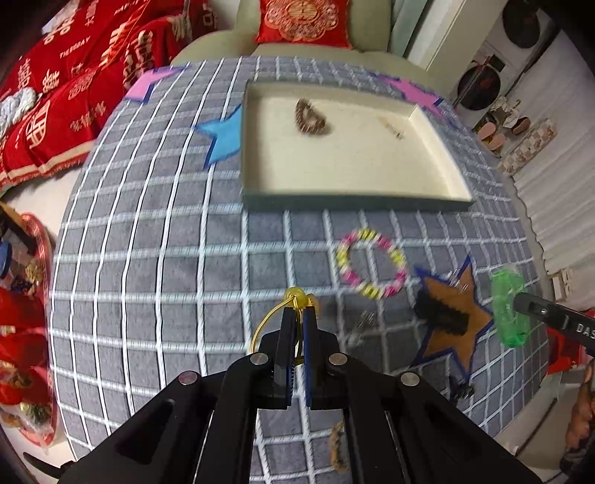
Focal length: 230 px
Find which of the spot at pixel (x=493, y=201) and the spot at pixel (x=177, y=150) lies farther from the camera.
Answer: the spot at pixel (x=493, y=201)
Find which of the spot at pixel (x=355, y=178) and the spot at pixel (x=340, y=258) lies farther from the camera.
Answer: the spot at pixel (x=355, y=178)
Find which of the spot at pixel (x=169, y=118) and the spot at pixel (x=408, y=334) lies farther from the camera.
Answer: the spot at pixel (x=169, y=118)
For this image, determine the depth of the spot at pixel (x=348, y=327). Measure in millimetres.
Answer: about 188 millimeters
